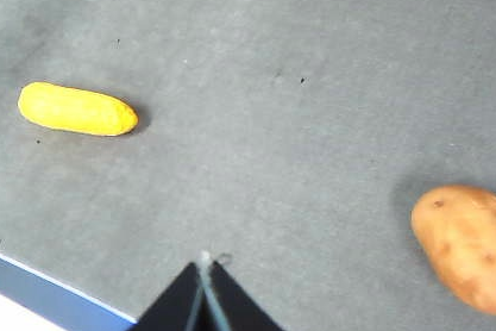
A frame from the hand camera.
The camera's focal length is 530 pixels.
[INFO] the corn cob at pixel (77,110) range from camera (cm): 51
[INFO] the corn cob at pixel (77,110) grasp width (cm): 4
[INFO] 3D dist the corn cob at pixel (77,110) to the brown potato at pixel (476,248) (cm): 36
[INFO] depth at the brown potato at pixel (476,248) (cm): 34
